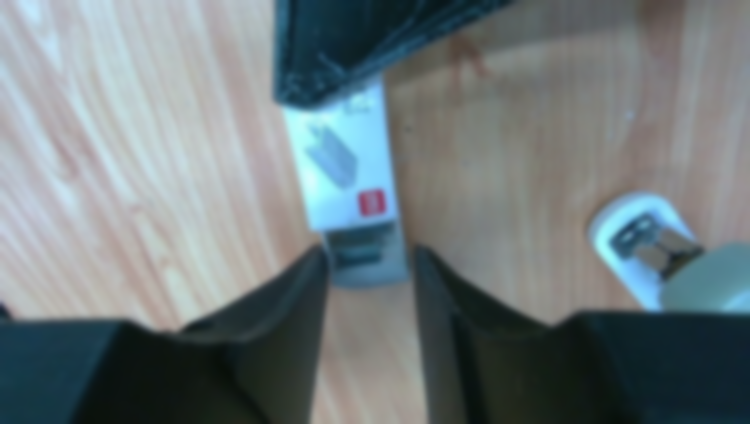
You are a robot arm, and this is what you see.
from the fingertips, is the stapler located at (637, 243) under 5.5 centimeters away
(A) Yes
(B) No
B

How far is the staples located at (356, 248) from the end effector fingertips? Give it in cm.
1.3 centimeters

